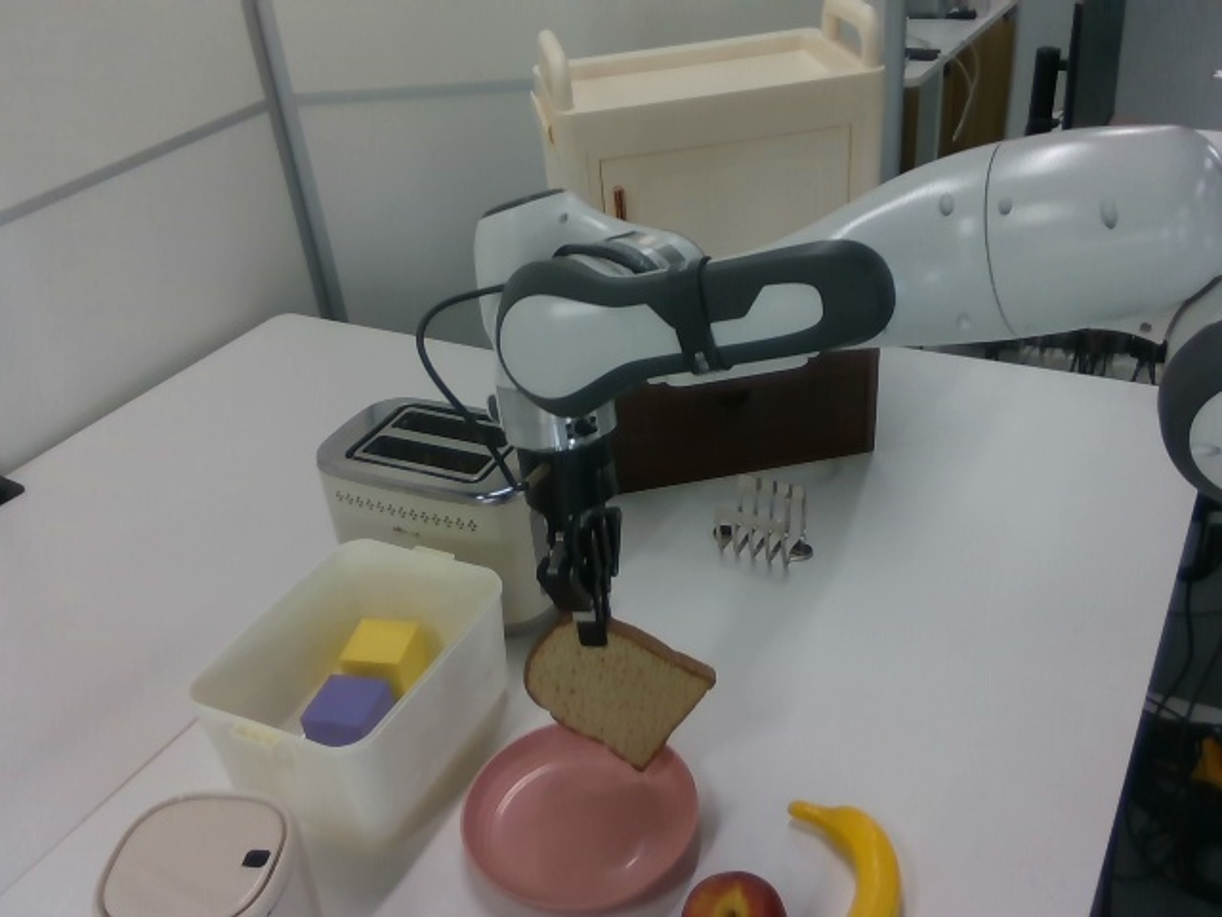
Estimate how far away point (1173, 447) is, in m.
0.583
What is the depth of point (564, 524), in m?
0.882
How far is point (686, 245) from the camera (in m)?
0.799
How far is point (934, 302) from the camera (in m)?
0.638
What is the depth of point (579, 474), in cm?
87.1
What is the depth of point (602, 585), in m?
0.943
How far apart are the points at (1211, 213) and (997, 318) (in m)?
0.114
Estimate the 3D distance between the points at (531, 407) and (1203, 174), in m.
0.455
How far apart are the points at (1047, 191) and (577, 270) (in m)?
0.273
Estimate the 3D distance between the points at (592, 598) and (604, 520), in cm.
6.2
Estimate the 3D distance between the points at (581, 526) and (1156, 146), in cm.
48.1
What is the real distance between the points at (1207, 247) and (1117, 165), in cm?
6.0
